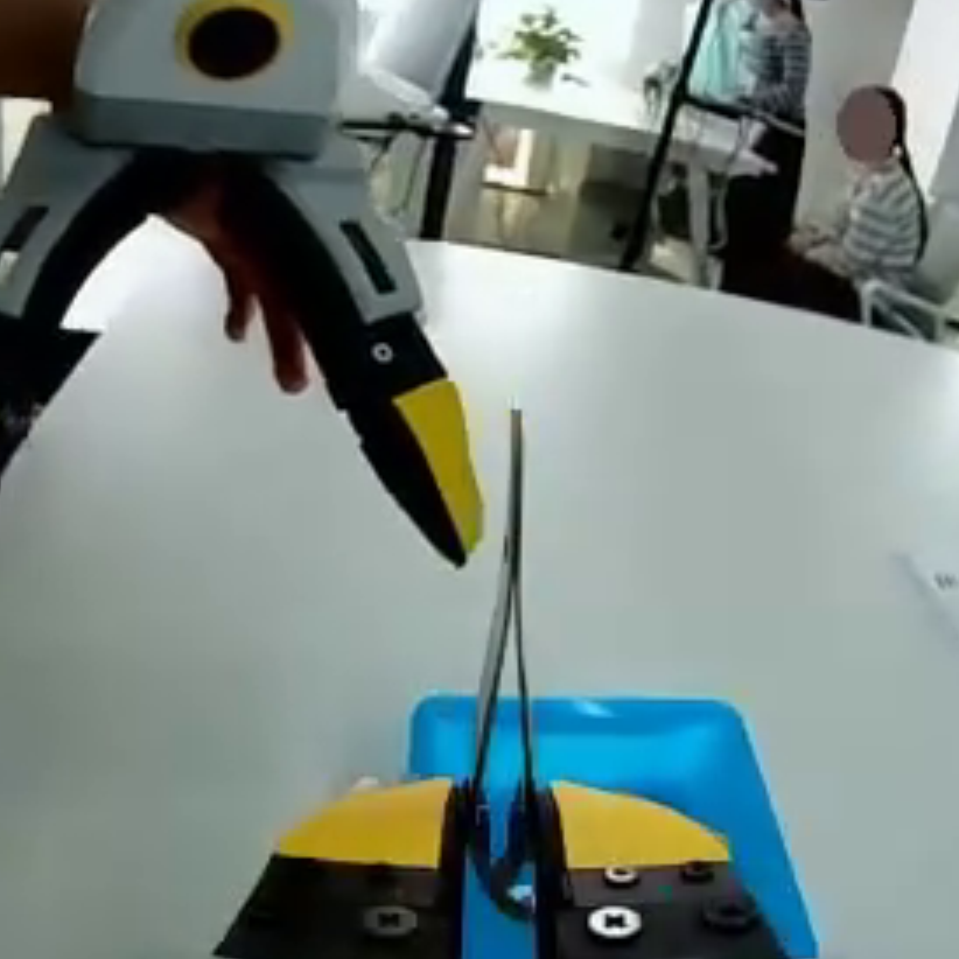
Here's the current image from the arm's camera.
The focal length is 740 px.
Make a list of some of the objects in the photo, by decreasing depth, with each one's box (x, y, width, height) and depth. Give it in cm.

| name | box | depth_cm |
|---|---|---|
| green potted plant | [500, 7, 81, 81] | 278.3 |
| white desk | [444, 60, 322, 227] | 203.9 |

